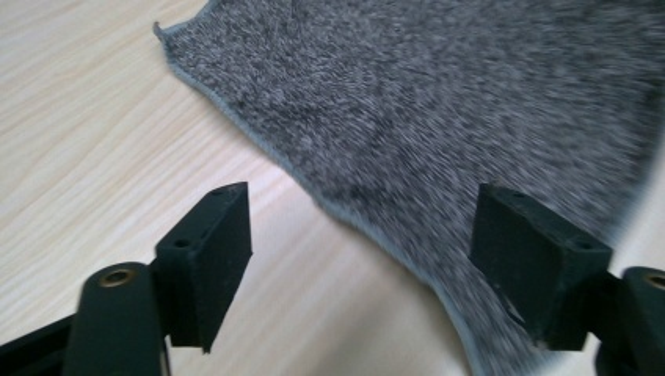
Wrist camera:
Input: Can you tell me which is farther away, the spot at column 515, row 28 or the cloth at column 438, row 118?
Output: The spot at column 515, row 28.
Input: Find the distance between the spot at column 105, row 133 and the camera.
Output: Approximately 201 mm.
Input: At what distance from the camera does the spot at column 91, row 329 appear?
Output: Approximately 52 mm.
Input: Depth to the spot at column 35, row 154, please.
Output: Approximately 197 mm.
